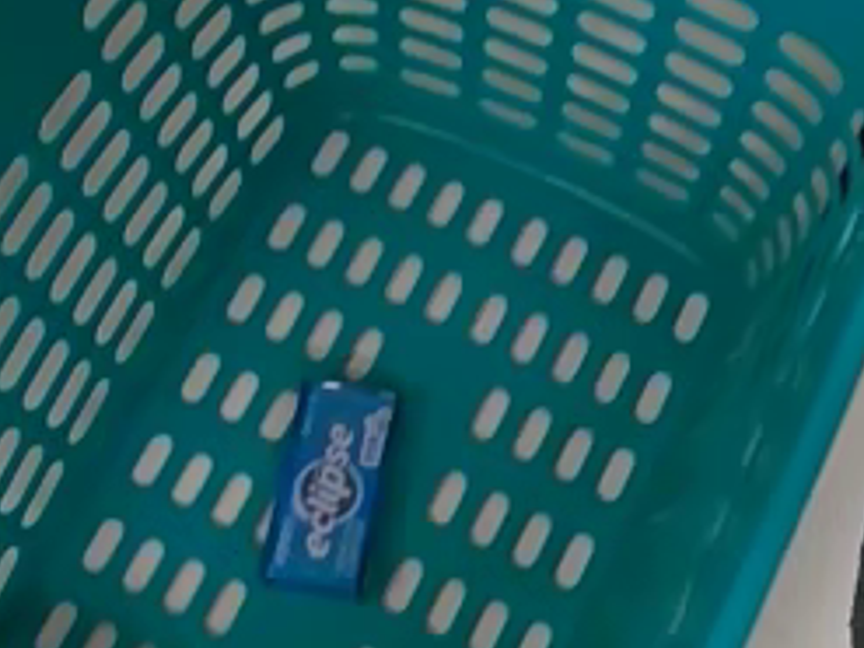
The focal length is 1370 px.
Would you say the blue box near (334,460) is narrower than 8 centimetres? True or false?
true
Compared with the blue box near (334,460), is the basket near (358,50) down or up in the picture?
up
